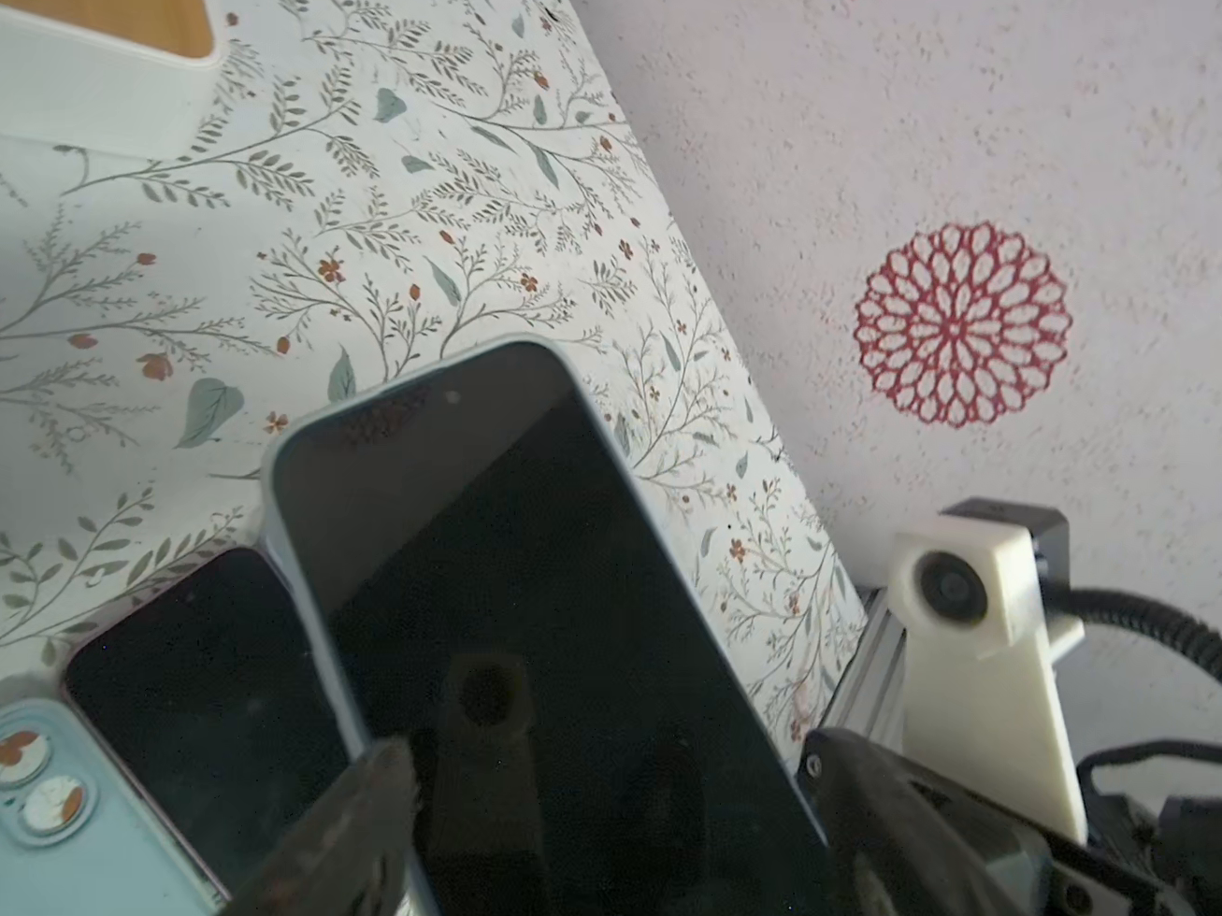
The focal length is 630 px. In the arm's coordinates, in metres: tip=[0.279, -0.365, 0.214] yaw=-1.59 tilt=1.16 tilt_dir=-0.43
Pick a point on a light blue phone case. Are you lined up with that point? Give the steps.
Light blue phone case: at (64, 891)
Spot straight below the gripper: (500, 786)
Offset right in the image ~ -0.036 m
Offset up in the image ~ -0.023 m
Image right, in the arm's axes = (cos(yaw), sin(yaw)) = (cos(-1.59), sin(-1.59)) = (-0.019, -1.000)
Image up, in the arm's axes = (-sin(yaw), cos(yaw)) = (1.000, -0.019)
Move = offset right * image right + offset up * image up = -0.036 * (-0.019, -1.000) + (-0.023) * (1.000, -0.019) = (-0.022, 0.036) m
New position = tip + move = (0.279, -0.365) + (-0.022, 0.036) = (0.257, -0.329) m
Distance to move = sqrt((-0.022)**2 + 0.036**2) = 0.042 m
Lined up (within 0.02 m)? 0.042 >= 0.02, so no
